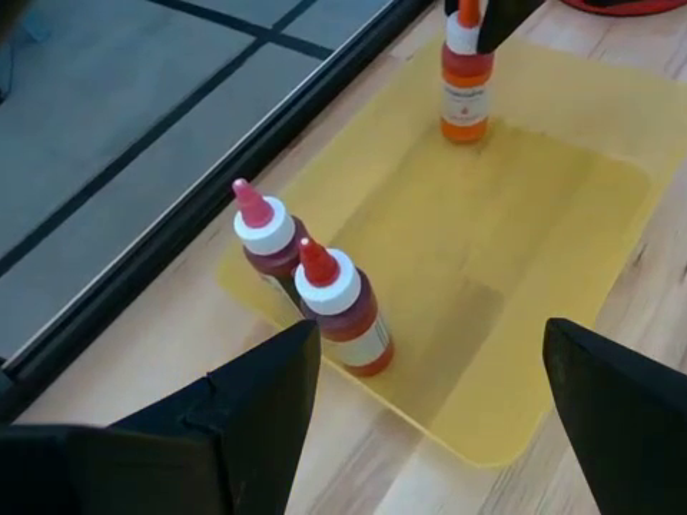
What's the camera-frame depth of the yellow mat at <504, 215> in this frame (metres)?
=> 0.312
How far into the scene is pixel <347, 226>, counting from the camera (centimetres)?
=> 33.8
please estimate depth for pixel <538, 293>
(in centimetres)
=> 27.6
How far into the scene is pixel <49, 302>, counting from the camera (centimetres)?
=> 152.7
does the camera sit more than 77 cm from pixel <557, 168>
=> no
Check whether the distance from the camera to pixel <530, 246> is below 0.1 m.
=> no
